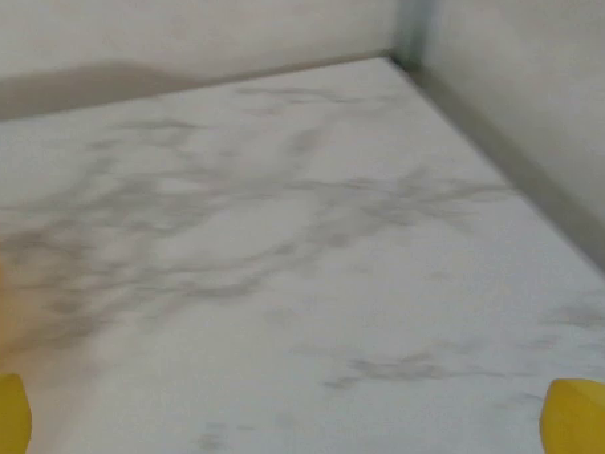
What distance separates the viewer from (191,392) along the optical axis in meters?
0.289

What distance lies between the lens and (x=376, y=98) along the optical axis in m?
0.509

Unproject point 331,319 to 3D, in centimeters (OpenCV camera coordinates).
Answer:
(1.7, 5.6, 32.5)

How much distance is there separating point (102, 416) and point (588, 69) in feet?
1.283

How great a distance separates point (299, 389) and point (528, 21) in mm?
335

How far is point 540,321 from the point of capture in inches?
12.89

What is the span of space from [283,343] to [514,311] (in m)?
0.146

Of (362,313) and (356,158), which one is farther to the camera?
(356,158)

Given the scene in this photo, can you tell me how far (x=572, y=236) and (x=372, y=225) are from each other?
150mm

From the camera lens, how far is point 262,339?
31.4cm

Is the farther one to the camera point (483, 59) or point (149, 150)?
point (483, 59)

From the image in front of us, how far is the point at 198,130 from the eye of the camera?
465 millimetres

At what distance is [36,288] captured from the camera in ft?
1.103

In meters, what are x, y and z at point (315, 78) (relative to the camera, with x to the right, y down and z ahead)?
(0.013, -0.153, 0.534)

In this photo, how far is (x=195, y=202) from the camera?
397 mm

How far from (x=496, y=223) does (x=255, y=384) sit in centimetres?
21.3

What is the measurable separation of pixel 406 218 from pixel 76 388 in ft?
0.808

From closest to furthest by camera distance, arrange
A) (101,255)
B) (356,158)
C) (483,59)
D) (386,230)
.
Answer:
1. (101,255)
2. (386,230)
3. (356,158)
4. (483,59)

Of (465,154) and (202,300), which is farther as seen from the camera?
(465,154)

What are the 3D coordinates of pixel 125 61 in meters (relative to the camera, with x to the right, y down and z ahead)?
(-0.172, -0.161, 0.494)

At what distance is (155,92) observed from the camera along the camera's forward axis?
1.731 feet

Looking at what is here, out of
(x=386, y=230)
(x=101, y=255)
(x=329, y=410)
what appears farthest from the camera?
(x=386, y=230)

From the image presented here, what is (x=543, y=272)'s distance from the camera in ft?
1.165
